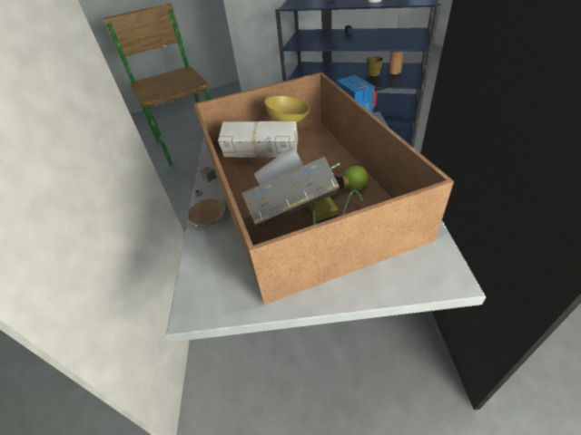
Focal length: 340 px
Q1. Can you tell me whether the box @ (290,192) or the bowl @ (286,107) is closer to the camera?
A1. From the camera's viewpoint, the closer of the box @ (290,192) and the bowl @ (286,107) is the box.

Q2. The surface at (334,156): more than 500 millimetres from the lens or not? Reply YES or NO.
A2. YES

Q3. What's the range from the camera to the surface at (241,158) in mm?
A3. The surface at (241,158) lies at roughly 1053 millimetres from the camera.

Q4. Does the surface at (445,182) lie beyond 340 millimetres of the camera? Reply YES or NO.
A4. YES

